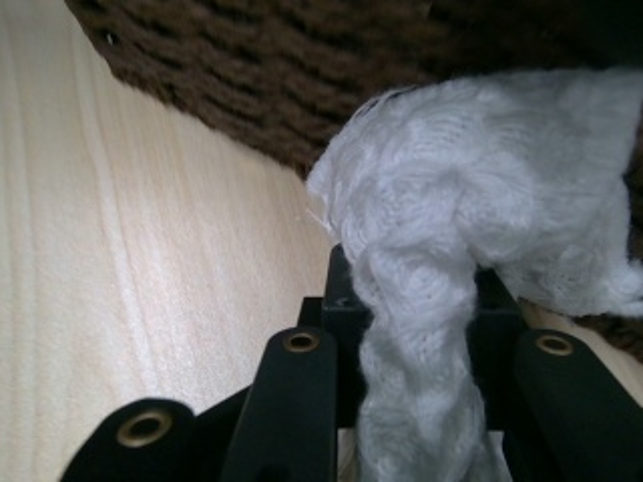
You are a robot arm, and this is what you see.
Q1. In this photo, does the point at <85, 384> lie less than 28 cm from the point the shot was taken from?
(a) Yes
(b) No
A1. (a)

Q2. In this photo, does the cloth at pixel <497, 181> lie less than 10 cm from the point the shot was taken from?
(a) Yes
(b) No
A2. (a)

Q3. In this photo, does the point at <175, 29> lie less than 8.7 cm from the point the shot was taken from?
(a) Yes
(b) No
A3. (b)

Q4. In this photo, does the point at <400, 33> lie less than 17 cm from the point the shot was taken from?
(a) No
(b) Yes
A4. (b)

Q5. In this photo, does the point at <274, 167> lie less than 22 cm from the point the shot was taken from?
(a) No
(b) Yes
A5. (b)

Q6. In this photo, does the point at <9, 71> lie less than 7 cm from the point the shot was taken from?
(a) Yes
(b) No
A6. (b)

